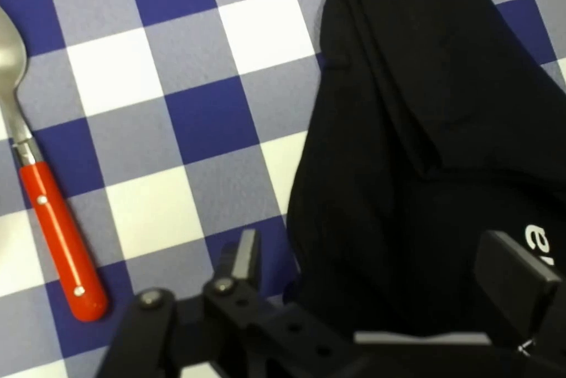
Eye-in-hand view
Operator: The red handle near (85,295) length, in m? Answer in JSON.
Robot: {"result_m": 0.084}
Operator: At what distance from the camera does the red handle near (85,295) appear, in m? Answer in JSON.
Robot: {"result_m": 0.198}
